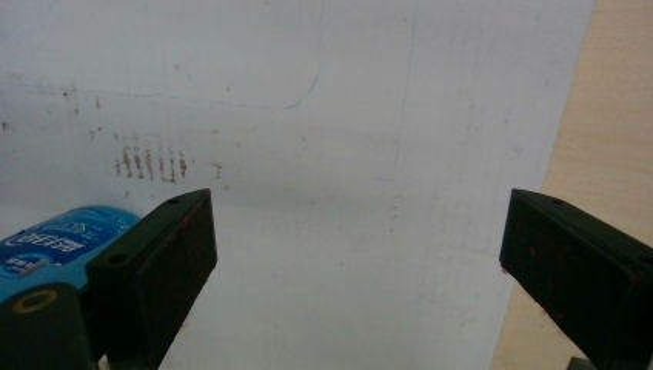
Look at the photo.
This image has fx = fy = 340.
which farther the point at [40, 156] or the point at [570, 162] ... the point at [40, 156]
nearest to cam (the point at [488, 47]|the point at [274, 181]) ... the point at [488, 47]
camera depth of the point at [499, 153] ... 0.27 meters
